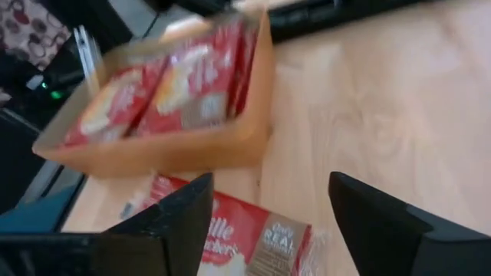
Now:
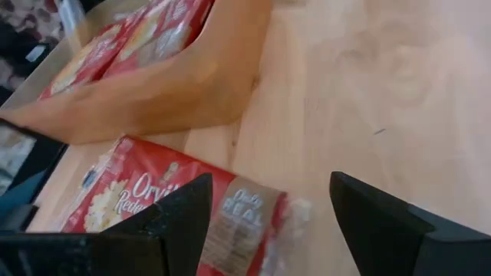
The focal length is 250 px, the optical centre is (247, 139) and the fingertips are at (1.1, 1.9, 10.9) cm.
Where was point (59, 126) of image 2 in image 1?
[94, 164]
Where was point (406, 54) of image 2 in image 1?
[382, 122]
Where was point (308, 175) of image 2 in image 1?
[321, 209]
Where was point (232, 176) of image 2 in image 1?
[267, 213]
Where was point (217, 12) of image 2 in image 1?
[254, 93]
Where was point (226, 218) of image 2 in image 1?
[267, 244]
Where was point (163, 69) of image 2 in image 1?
[218, 132]
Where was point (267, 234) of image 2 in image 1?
[299, 256]
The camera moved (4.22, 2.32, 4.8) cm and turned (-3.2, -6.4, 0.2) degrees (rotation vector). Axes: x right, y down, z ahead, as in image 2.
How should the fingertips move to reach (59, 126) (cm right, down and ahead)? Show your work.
In image 1: (94, 164)
Lens distortion: small
With the camera's turn undone = (94, 164) rotated by (3.2, 6.4, -0.2) degrees = (131, 149)
Parallax in x = 131 − 59 = 72 px
Pixels from centre = 131 − 247 = -116 px
Depth = (focal length × move right − pixels from centre × move ahead) ÷ parallax = (250 × 4.22 − (-116) × 4.8) ÷ 72 = (1055 − (-556.8)) ÷ 72 = 1611.8 ÷ 72 = 22.4 cm
Right of the camera ≈ -17.1 cm
Down from the camera ≈ -1.2 cm
Offset = (right, down, depth) − fingertips = (-17.1, -1.2, 22.4) − (1.1, 1.9, 10.9) = (-18.2, -3.1, 11.5) cm
Would closing now pinch that exact spot? no
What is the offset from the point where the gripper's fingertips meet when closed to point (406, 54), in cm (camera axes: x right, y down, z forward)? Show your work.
In image 1: (382, 122)
Lens distortion: small
With the camera's turn undone = (382, 122) rotated by (3.2, 6.4, -0.2) degrees = (421, 106)
Parallax in y = 106 − 54 = 52 px
Pixels from centre = 106 − 139 = -33 px
Depth = (focal length × move down − pixels from centre × move ahead) ÷ parallax = (250 × 2.32 − (-33) × 4.8) ÷ 52 = (580 − (-158.4)) ÷ 52 = 738.4 ÷ 52 = 14.2 cm
Right of the camera = (x − centre x) × depth ÷ focal length = (406 − 247) × 14.2 ÷ 250 = 9.0 cm
Down from the camera = (y − centre y) × depth ÷ focal length = (54 − 139) × 14.2 ÷ 250 = -4.8 cm
Offset = (right, down, depth) − fingertips = (9.0, -4.8, 14.2) − (1.1, 1.9, 10.9) = (7.9, -6.7, 3.3) cm
Would closing now pinch that exact spot? no
